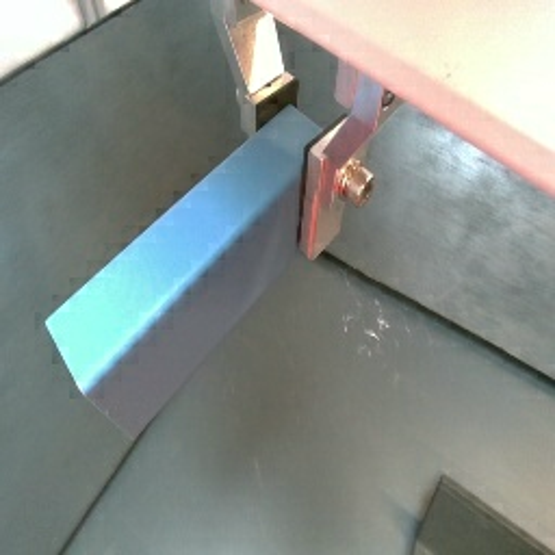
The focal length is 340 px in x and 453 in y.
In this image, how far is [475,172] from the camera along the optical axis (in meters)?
0.302

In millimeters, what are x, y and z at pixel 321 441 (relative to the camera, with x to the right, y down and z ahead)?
(41, 98, 274)

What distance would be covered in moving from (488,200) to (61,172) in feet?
1.156

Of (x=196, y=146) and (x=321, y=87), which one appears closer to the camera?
(x=196, y=146)

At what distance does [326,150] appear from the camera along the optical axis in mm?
125

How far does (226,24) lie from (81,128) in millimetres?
190

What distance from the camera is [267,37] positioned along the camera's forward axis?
0.136m

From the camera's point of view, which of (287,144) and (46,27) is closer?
(287,144)

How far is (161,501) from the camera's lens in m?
0.255

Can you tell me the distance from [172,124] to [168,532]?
0.251 m

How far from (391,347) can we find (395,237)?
0.265ft

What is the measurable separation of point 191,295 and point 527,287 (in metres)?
0.302

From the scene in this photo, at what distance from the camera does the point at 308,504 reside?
252 mm

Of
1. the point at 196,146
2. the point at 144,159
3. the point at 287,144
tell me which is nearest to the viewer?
the point at 287,144

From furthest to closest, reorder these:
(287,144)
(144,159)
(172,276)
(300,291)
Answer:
(300,291) > (144,159) > (287,144) > (172,276)

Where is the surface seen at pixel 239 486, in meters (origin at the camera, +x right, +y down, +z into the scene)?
(-0.024, 0.119, 0.259)

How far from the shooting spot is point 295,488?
257mm

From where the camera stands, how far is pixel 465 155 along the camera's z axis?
0.305 m

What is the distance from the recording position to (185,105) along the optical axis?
12.43 inches

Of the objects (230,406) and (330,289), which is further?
(330,289)

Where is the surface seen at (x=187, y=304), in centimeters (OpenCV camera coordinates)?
(-2.8, 0.6, 11.6)

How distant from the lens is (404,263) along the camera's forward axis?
32.7 centimetres

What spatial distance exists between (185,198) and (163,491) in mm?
202
